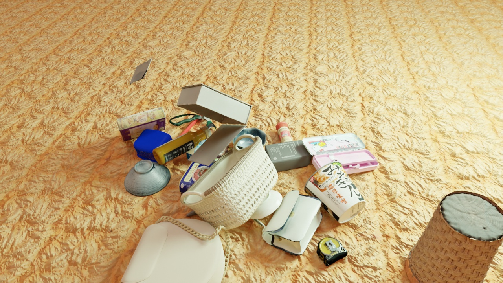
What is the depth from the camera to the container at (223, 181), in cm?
91.0
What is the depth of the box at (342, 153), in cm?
108.0
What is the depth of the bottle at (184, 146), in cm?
110.8
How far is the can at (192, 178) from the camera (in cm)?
103.0
